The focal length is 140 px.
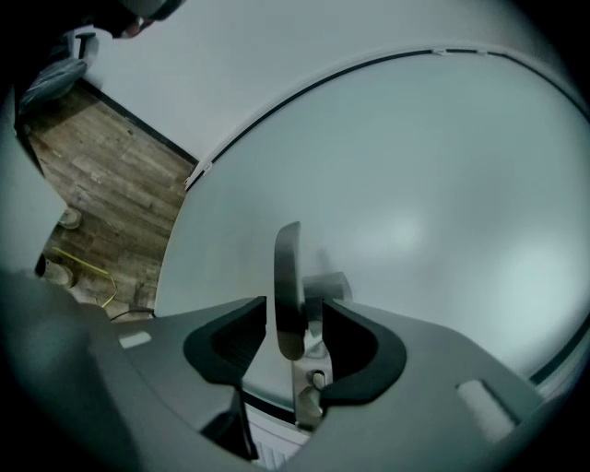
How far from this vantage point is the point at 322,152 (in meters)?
0.219

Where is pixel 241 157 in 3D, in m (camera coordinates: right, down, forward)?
(-0.188, -0.270, 0.434)

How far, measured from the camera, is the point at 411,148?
13.6 centimetres

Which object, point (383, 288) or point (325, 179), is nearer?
point (383, 288)

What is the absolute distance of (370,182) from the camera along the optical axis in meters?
0.157

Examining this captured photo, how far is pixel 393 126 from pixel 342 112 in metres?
0.135

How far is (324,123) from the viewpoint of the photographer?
0.828ft

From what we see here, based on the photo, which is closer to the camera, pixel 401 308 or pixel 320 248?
pixel 401 308

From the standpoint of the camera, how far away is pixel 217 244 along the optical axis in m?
0.301

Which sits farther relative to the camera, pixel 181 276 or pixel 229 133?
pixel 229 133

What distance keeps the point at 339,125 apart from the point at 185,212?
777 mm

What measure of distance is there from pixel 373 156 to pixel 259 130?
0.494 metres

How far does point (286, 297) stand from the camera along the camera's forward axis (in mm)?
82

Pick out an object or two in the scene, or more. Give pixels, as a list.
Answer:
- handle [289,285]

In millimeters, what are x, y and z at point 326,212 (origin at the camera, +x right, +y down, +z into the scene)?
(40, -28, 175)

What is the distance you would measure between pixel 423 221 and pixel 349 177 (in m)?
0.106

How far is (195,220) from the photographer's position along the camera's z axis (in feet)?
1.482

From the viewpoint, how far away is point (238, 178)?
14.68 inches
